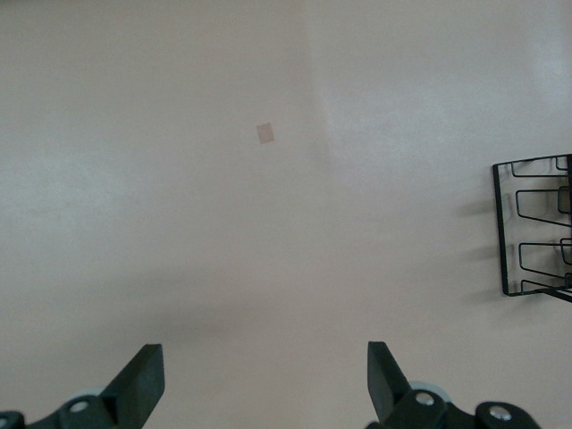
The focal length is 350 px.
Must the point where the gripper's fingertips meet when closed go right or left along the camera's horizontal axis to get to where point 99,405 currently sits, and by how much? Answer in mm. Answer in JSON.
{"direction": "left", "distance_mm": 48}

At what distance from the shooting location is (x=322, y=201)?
1.871 feet

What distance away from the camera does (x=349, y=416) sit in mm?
595

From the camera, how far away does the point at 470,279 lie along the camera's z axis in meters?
0.585

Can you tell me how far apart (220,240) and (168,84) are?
265mm

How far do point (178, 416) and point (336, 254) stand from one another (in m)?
0.387

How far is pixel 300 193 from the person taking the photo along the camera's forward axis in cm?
56.9

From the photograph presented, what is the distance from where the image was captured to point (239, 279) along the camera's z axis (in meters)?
0.575

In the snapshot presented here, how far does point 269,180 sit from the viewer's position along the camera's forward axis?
566mm

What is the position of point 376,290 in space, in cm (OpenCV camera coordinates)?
(14.8, 12.2, 58.2)

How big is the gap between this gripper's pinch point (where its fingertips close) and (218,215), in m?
0.422

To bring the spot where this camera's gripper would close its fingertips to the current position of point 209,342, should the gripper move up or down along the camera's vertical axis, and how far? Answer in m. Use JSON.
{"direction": "down", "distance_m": 0.147}

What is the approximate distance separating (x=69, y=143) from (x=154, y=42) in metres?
0.212

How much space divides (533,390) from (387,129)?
520mm

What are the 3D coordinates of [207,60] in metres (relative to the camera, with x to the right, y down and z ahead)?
(-0.129, -0.253, 0.551)

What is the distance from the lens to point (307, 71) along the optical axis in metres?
0.556

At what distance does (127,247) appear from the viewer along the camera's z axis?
0.567 metres

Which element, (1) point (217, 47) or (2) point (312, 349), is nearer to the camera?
(1) point (217, 47)

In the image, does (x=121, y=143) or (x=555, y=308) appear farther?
(x=555, y=308)

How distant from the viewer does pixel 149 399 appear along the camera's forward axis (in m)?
0.136

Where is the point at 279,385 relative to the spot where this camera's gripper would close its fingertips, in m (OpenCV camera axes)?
(-0.006, 0.223, 0.424)

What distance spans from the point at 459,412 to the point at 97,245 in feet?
1.929

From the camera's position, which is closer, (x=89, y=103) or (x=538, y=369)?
(x=89, y=103)

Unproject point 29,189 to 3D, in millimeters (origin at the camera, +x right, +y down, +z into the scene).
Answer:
(-420, -48, 557)

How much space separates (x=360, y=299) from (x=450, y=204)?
220 mm
